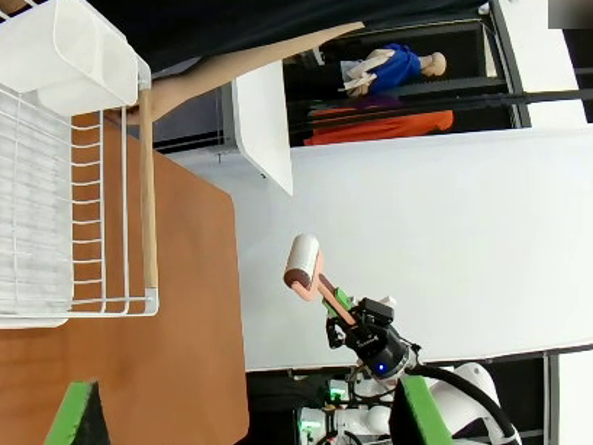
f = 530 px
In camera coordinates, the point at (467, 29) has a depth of 3.85 metres.
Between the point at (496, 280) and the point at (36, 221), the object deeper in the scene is the point at (496, 280).
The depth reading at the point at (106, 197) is 0.71 metres.
